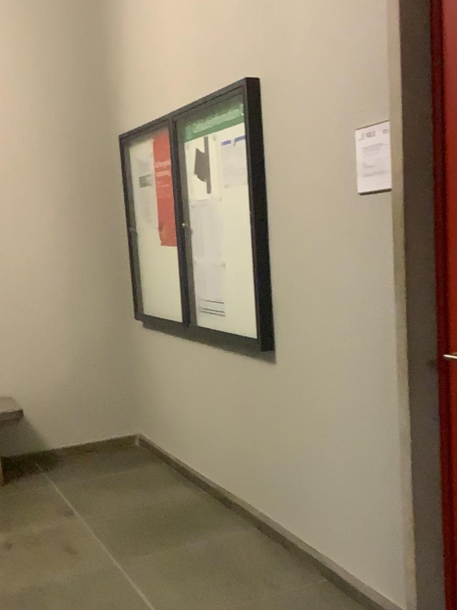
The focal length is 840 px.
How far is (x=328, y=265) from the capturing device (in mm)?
3102

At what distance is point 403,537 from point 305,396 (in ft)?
2.67

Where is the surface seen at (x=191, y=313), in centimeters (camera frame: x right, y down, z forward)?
(-20, 5, 452)

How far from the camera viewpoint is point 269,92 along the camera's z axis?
3.42 metres

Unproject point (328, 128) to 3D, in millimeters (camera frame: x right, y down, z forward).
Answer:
(359, -626, 3017)

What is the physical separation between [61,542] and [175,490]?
32.7 inches

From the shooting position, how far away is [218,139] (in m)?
3.99

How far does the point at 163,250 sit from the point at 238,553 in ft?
6.28

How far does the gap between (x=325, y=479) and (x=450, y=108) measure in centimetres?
152

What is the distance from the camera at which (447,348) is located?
2.49 metres

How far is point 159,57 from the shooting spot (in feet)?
15.3

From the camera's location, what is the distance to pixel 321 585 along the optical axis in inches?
126

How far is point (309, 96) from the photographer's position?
3.13m

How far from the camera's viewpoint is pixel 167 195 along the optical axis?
473 centimetres

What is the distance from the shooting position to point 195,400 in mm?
4621

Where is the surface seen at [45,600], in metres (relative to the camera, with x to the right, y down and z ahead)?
(-0.72, 1.17, 3.28)
